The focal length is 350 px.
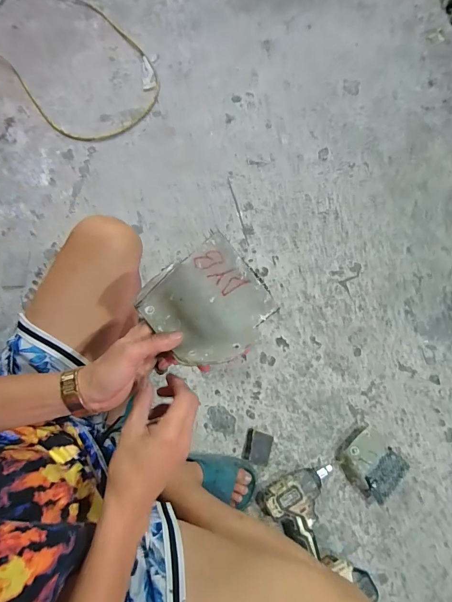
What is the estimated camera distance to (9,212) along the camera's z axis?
3.336 feet

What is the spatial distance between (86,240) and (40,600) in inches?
15.40

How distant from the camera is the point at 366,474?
0.773 metres

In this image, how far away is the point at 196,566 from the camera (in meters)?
0.439

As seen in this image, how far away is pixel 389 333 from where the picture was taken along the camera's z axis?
0.962 meters

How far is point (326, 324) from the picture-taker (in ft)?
3.108

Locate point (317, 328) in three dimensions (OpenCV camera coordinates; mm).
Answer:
(235, 75, 940)

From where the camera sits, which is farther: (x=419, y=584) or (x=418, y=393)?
(x=418, y=393)

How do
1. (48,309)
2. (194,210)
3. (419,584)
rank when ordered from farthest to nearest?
1. (194,210)
2. (419,584)
3. (48,309)

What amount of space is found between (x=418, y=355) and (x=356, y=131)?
78.5 cm

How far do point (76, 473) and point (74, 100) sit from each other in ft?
4.299

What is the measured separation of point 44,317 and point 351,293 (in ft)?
2.636

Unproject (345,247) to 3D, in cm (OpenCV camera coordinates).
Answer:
(34.4, -15.3, 105.5)

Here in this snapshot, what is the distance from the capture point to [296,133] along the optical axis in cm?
123.3

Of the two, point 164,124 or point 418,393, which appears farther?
point 164,124

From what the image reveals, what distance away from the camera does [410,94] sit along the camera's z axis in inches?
52.50

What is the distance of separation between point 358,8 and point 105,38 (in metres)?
1.042

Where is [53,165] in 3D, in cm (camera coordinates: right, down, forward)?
(-55.8, -43.5, 110.8)

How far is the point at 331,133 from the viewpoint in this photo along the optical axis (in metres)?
1.236

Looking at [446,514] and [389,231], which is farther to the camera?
[389,231]

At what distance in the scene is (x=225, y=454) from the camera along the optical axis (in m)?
0.805

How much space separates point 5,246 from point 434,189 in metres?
1.303

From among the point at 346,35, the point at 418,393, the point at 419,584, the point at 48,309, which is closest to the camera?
the point at 48,309
